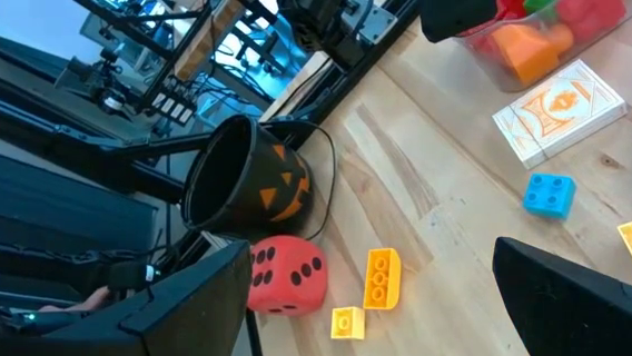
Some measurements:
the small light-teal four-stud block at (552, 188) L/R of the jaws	Right
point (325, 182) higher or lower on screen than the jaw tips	Higher
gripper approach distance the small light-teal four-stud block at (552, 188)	193 millimeters
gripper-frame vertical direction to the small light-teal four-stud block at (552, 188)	Down
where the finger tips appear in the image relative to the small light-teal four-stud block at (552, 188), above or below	Below
